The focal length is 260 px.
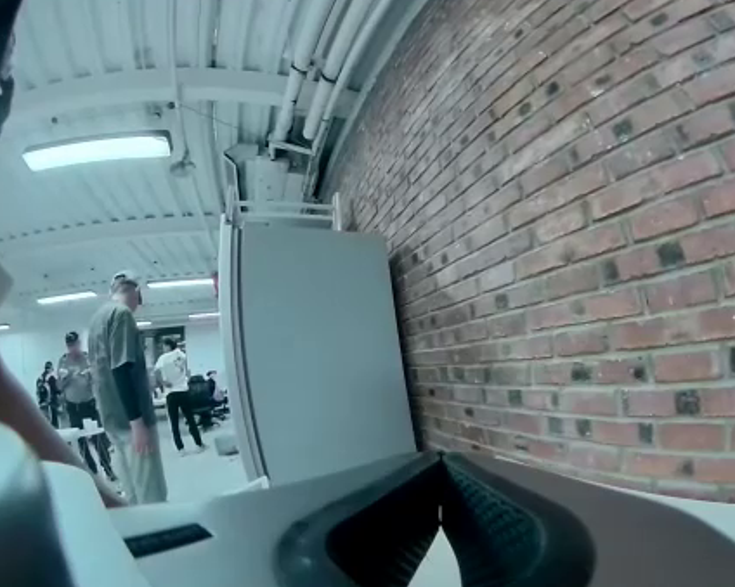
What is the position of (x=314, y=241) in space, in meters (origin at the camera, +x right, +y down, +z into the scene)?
(-0.172, -0.167, 0.871)

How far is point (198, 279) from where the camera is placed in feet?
12.413

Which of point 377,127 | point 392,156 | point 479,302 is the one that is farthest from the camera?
point 377,127

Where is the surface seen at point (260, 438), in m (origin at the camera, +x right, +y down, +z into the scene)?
(-0.311, 0.385, 0.664)

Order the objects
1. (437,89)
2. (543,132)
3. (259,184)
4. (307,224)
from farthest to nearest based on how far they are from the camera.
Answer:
1. (259,184)
2. (307,224)
3. (437,89)
4. (543,132)

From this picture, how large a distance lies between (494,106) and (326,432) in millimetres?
1008

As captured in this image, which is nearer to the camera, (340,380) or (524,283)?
(524,283)

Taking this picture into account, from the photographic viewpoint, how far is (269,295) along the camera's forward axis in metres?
0.779

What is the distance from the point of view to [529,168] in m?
0.471

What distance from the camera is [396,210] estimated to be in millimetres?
1043

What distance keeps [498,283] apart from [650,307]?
334mm

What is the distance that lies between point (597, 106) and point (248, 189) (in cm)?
251.5

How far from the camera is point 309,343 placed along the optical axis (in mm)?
785

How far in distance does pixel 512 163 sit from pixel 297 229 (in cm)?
64.8

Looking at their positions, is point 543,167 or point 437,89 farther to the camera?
point 437,89

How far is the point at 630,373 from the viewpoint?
273 mm

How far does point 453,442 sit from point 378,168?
1.189 m

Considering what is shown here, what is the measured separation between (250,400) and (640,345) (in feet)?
2.916

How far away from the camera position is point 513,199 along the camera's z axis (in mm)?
513

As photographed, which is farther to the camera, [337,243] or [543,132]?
[337,243]

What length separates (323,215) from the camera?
156.8cm

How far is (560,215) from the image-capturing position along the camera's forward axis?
1.332 feet

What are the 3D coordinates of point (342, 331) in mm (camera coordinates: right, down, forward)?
(-81, 118, 832)
